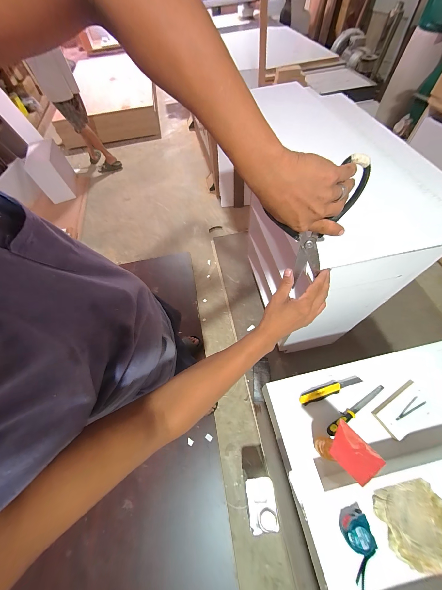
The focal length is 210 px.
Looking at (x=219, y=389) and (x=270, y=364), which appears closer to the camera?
(x=219, y=389)

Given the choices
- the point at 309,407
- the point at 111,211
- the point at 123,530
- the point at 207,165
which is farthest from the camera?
the point at 207,165

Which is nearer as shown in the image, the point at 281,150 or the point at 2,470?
the point at 2,470

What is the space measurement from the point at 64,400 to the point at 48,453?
42 mm

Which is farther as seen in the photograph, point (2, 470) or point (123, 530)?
point (123, 530)

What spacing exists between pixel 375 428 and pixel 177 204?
2132 millimetres

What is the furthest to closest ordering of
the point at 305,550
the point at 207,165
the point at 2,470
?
the point at 207,165 → the point at 305,550 → the point at 2,470

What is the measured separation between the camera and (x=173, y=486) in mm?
1017

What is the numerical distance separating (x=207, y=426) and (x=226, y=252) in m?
1.142

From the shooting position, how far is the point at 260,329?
38.0 cm

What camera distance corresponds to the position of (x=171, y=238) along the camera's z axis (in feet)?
6.137

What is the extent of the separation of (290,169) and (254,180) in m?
0.039

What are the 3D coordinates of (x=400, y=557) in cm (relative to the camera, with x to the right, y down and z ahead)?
(46.5, 67.9, 55.5)

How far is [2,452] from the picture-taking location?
0.501ft

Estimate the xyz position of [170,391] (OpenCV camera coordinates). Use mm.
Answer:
(-77, 149, 331)

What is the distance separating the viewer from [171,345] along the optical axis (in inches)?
20.91

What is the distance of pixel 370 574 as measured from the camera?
1.760 feet

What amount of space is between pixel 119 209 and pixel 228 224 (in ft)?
3.599

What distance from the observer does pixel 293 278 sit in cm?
39.2

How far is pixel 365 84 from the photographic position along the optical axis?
1708 mm

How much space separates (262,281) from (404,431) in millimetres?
974

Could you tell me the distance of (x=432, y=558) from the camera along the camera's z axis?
0.544 meters

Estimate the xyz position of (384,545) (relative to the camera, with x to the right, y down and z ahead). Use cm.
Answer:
(43.3, 66.4, 56.9)
